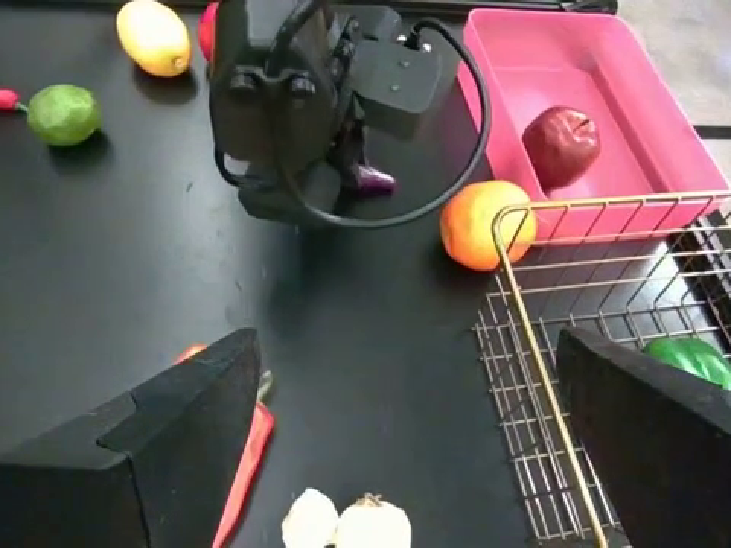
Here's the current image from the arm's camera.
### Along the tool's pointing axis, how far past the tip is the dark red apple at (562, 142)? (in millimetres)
333 mm in the pointing direction.

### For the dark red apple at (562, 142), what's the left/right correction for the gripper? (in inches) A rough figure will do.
It's 6 in right.

